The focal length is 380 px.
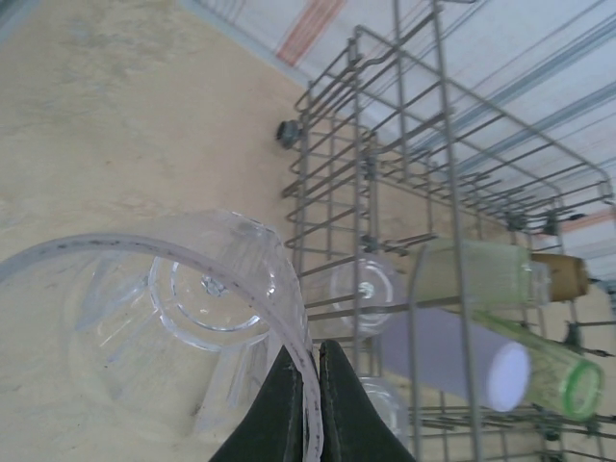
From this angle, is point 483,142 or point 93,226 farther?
point 483,142

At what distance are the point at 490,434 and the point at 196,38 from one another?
64.6 centimetres

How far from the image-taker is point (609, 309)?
32.25 inches

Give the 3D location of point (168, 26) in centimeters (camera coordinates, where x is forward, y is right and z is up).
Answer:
(43.6, -15.9, 23.7)

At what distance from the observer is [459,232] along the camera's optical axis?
21.4 cm

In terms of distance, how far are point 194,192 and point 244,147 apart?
8.7cm

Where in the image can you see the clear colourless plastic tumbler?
(164,308)

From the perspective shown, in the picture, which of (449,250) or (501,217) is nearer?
(449,250)

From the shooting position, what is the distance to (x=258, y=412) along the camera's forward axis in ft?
0.15

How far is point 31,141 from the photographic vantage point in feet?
1.07

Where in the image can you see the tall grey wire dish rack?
(358, 164)

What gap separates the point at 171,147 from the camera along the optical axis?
15.53 inches

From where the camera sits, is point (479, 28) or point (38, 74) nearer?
point (38, 74)

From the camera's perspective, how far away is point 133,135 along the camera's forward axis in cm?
37.6

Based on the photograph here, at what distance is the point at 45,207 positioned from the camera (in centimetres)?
31.8

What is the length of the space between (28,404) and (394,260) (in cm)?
41.1

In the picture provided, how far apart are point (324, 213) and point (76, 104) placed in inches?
11.34

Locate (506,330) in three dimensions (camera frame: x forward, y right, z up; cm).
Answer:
(43.0, 23.4, -11.8)

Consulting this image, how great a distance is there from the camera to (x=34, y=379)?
27.4 cm
